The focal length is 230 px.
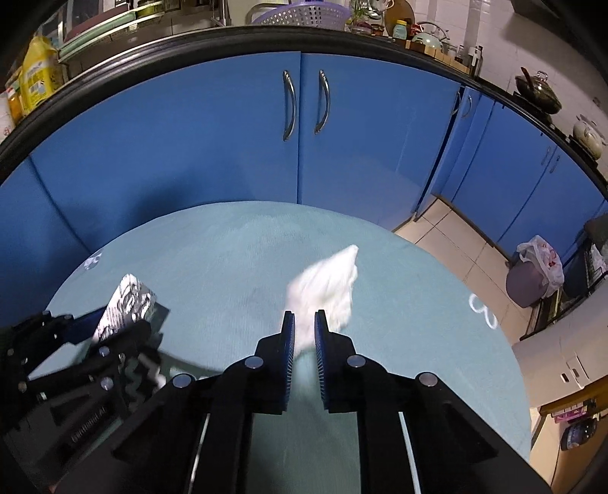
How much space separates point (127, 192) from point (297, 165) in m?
0.28

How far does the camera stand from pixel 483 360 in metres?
0.14

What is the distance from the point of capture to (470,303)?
0.18 metres

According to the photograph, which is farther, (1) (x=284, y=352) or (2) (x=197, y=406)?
(1) (x=284, y=352)

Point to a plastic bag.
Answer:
(552, 267)

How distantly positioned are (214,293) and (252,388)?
5.06 inches

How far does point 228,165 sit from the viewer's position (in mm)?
303

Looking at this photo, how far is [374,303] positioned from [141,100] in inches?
12.14

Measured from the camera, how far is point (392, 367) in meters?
0.15

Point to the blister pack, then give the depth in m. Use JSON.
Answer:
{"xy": [131, 304], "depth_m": 0.125}

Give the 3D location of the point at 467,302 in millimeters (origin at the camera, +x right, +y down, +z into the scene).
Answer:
(156, 42, 179)

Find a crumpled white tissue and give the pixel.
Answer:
[326,285]

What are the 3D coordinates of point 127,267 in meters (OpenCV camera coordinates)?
(-0.182, 0.010, 0.191)

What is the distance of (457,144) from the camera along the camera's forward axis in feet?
2.76

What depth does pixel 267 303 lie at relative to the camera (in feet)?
0.58

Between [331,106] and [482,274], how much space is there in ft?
3.58

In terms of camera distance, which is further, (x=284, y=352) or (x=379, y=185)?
(x=379, y=185)

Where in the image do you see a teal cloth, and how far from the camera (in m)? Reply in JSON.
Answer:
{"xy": [227, 259], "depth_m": 0.201}

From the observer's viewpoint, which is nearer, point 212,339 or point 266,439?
point 266,439

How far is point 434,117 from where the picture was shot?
56.2 centimetres

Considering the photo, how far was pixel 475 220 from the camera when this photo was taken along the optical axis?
1.08 meters
